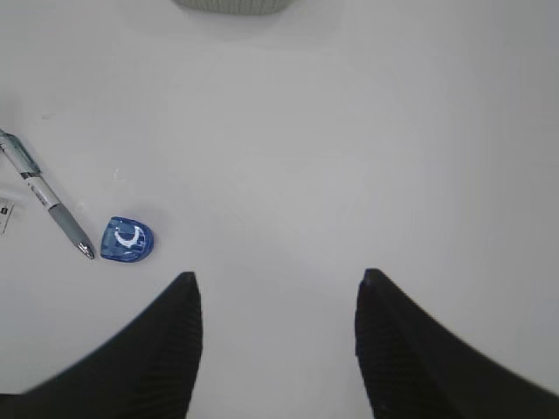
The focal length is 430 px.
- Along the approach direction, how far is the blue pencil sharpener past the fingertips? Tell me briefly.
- About 21.4 cm, forward only.
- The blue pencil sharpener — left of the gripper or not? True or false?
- true
